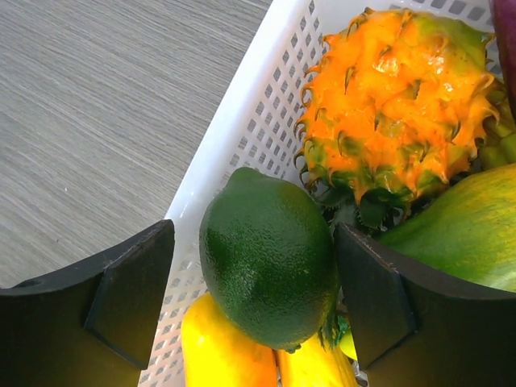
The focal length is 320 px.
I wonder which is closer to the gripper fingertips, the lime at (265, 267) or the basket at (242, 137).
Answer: the lime
